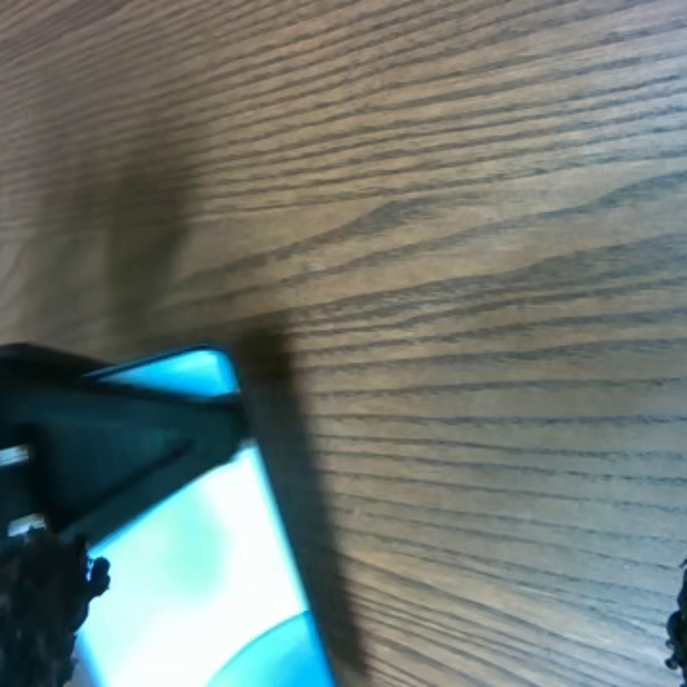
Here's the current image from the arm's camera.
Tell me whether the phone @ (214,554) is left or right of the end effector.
Left.
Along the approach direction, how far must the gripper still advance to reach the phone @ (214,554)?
9.0 cm.
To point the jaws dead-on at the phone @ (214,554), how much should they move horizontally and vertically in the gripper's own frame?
Left: 6.0 cm / down: 8.3 cm.
